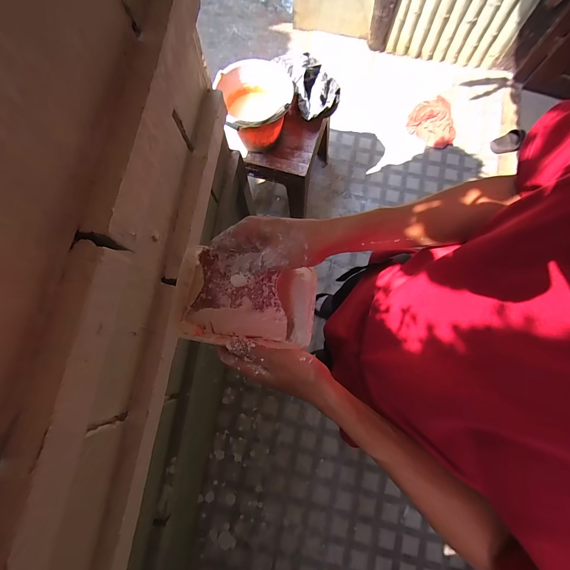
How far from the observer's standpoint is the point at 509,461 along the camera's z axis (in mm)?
192

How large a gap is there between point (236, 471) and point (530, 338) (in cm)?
139.5

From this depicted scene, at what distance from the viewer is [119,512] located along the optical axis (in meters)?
0.57

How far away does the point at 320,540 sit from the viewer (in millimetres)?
1225

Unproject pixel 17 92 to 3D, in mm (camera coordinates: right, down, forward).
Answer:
(-264, -190, 294)

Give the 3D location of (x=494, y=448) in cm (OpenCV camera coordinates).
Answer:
(14.3, 11.1, 20.2)

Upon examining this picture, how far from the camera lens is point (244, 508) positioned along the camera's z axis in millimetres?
1270

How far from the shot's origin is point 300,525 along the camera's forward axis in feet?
4.08

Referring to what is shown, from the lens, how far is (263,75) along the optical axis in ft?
3.52

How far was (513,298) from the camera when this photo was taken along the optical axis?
0.22m

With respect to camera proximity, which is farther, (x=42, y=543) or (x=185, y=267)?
(x=42, y=543)

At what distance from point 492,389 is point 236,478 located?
1.37 m

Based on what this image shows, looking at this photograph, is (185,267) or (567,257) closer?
(567,257)

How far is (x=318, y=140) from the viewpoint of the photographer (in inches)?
46.74

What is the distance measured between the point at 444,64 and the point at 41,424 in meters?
2.33

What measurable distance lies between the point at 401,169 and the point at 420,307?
1559 mm

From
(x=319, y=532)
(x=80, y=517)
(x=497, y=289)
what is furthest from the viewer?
(x=319, y=532)

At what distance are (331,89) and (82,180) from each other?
1050mm

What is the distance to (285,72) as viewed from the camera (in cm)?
109.3

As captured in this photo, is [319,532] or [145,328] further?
[319,532]

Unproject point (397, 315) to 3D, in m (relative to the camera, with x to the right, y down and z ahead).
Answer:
(0.138, 0.038, 0.364)

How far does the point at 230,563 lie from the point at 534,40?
2.81 m

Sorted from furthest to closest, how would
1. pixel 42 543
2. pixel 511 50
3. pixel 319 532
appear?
pixel 511 50
pixel 319 532
pixel 42 543
